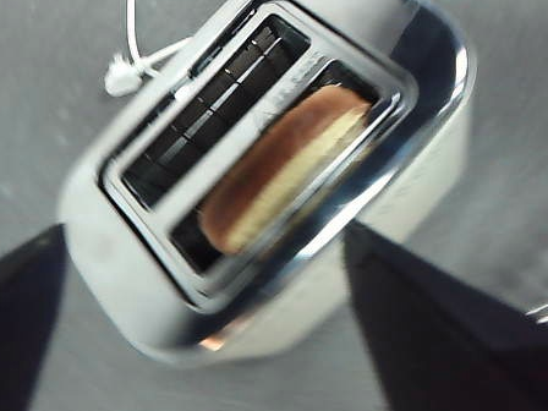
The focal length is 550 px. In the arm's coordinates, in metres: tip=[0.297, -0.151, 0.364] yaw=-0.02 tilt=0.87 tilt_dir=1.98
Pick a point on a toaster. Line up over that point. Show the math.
Toaster: at (319, 18)
Where the gripper would land: (418, 334)
Error right in the image: about -0.006 m
Error up in the image: about 0.164 m
Image right, in the arm's axes = (cos(yaw), sin(yaw)) = (cos(-0.02), sin(-0.02)) = (1.000, -0.020)
Image up, in the arm's axes = (-sin(yaw), cos(yaw)) = (0.020, 1.000)
Move = error right * image right + error up * image up = -0.006 * (1.000, -0.020) + 0.164 * (0.020, 1.000) = (-0.003, 0.164) m
New position = tip + move = (0.297, -0.151) + (-0.003, 0.164) = (0.294, 0.013) m
Length of the move = sqrt((-0.003)^2 + 0.164^2) = 0.164 m
Lined up before moving (within 0.02 m)? 0.164 >= 0.02, so no
